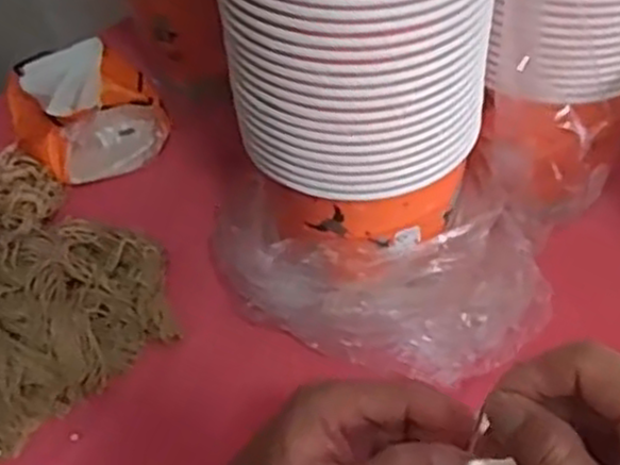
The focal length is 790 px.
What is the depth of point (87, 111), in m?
0.681
